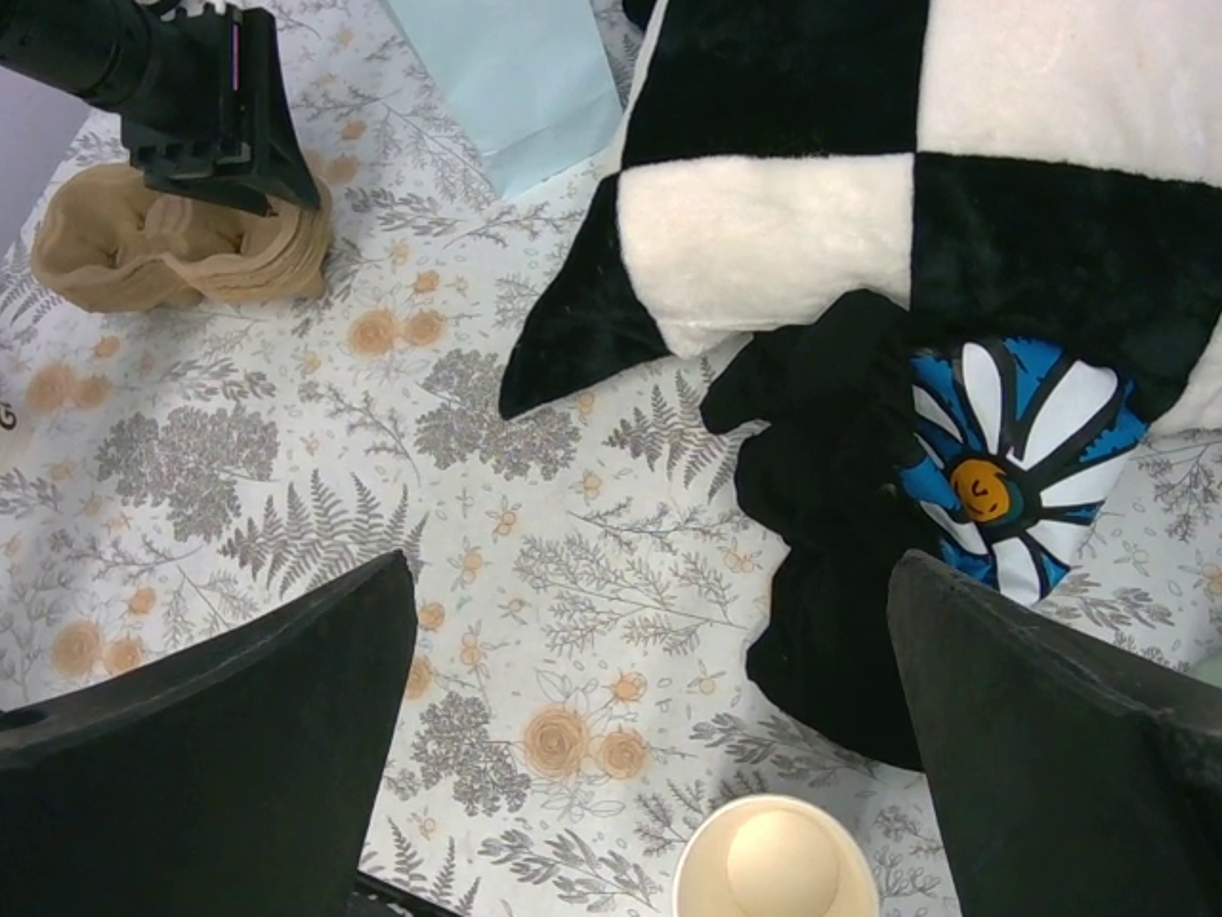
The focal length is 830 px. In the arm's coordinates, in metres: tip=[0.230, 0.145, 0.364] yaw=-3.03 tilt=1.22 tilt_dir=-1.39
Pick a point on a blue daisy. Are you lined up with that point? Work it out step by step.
Blue daisy: pixel (1032, 428)
Where the gripper would land if lowered straight down: (772, 699)
Error right in the image ~ 0.142 m
Error up in the image ~ 0.125 m
Image right, in the arm's axes = (cos(yaw), sin(yaw)) = (cos(-3.03), sin(-3.03)) = (-0.994, -0.111)
Image up, in the arm's axes = (-sin(yaw), cos(yaw)) = (0.111, -0.994)
Move = error right * image right + error up * image up = 0.142 * (-0.994, -0.111) + 0.125 * (0.111, -0.994) = (-0.127, -0.140) m
Target = tip + move = (0.230, 0.145) + (-0.127, -0.140) = (0.103, 0.005) m
Length of the move = sqrt((-0.127)**2 + (-0.140)**2) = 0.189 m
Lined up (within 0.02 m)? 0.189 >= 0.02, so no
